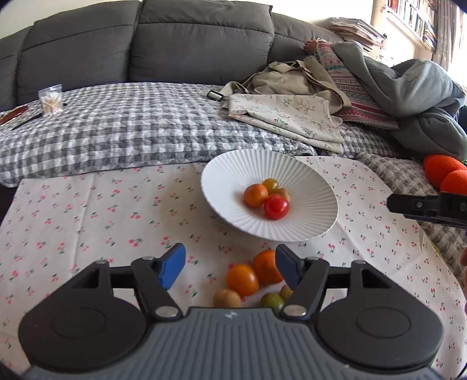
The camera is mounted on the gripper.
From the image, the width of the red tomato located at (x=276, y=205) is estimated at 37 mm.
From where the picture was taken, the grey checked quilt located at (x=120, y=126) is about 376 mm away.
A straight line from the bowl located at (x=226, y=177) to the cherry-print cloth located at (x=62, y=223) would be 275 mm long.
Measured point to point, the grey checked quilt located at (x=120, y=126) and the red tomato located at (x=276, y=205) are 328 mm apart.
